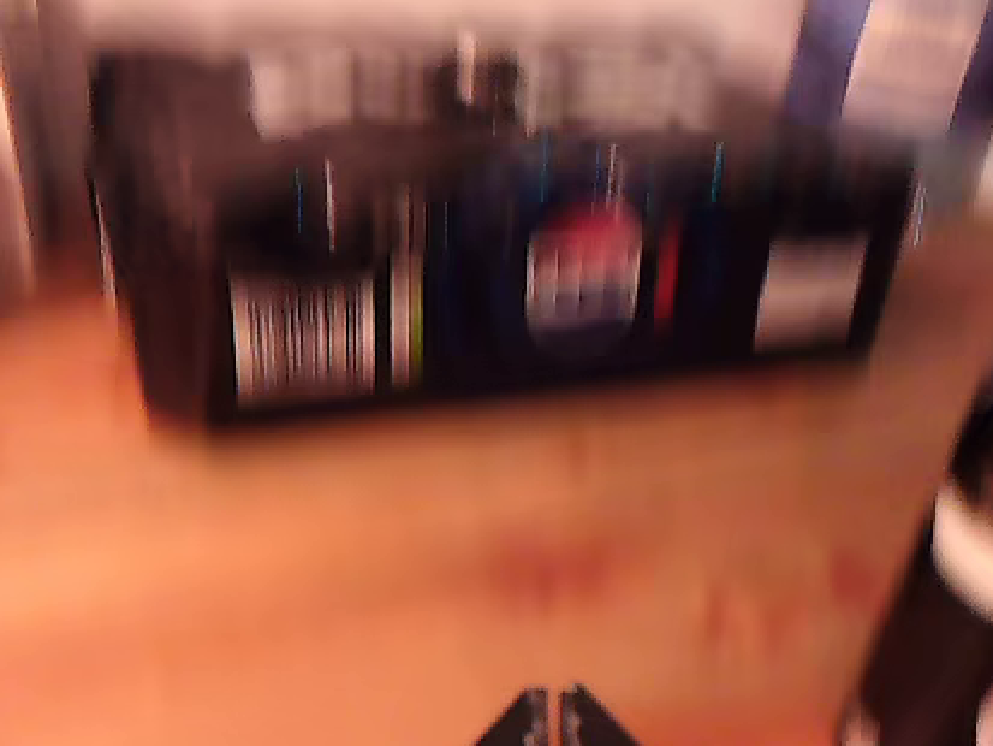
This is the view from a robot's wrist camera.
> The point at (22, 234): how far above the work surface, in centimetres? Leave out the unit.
2.4
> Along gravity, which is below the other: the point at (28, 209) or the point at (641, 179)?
point at (28, 209)
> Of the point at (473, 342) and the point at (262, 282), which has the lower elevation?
point at (473, 342)
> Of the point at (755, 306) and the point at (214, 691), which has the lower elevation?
point at (214, 691)
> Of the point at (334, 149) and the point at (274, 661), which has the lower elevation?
point at (274, 661)
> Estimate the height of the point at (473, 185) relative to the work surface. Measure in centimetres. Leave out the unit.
11.4
